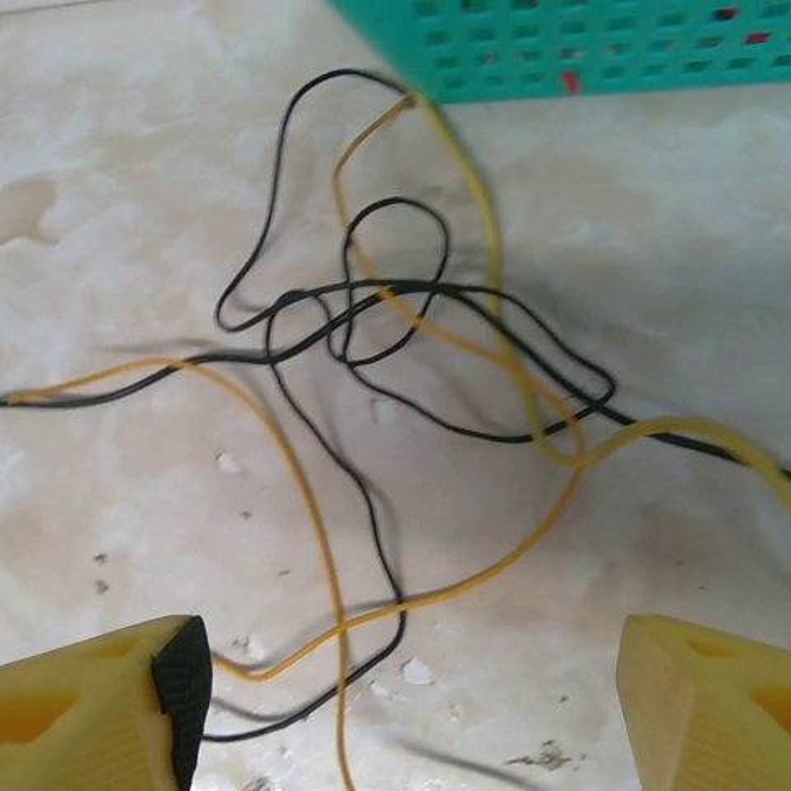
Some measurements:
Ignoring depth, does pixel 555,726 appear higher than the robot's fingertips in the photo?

no

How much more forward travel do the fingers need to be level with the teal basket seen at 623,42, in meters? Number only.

0.107

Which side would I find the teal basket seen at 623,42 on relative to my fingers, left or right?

right

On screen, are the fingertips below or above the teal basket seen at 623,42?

below

